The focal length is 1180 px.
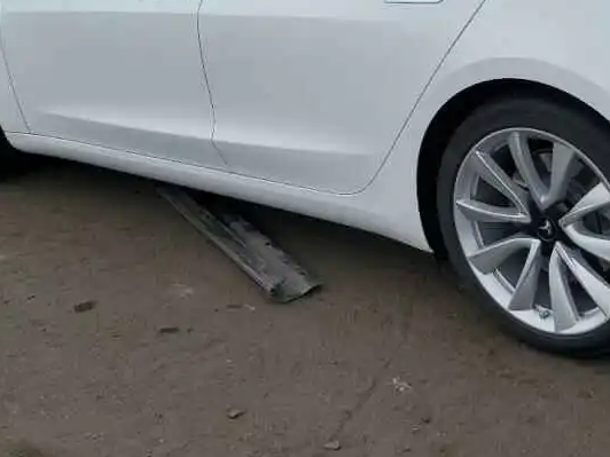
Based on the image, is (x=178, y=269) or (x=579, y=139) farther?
(x=178, y=269)

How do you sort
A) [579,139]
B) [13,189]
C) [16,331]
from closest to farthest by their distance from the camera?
[579,139] < [16,331] < [13,189]

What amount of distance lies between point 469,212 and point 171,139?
134 cm

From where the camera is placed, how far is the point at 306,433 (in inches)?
129

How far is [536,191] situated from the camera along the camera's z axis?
3224 mm

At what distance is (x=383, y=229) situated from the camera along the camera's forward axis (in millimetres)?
3698

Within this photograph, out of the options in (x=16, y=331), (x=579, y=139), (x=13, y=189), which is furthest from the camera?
(x=13, y=189)

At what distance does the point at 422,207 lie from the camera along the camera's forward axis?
3.54m

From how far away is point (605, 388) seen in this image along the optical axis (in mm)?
3204

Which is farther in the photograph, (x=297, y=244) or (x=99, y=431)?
(x=297, y=244)

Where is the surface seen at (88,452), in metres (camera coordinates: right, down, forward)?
(-0.57, 0.59, 3.35)

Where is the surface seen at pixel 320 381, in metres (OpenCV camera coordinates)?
(0.05, 0.44, 3.52)

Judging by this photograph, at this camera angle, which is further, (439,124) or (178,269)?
(178,269)

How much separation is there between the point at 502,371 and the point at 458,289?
1.88ft

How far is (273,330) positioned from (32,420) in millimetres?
759

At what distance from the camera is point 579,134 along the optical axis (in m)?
2.99

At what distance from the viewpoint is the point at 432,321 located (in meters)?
3.74

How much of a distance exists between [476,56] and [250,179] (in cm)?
116

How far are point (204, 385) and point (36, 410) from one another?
0.48 m

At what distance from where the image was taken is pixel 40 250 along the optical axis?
4741 mm

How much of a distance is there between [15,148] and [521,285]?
2.72 m

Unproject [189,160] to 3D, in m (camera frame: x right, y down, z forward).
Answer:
(-0.40, -0.24, 4.28)

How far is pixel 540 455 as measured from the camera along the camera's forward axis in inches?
118
